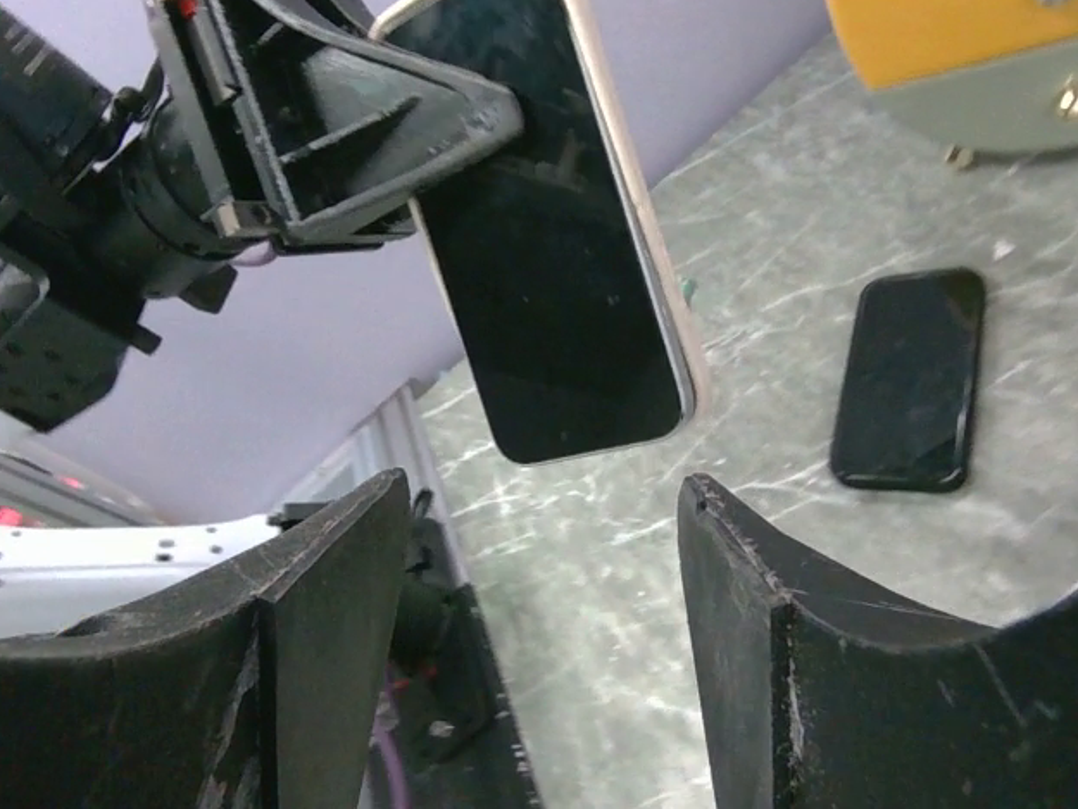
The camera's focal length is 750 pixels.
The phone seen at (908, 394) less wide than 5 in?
Yep
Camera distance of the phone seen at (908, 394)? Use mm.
441 mm
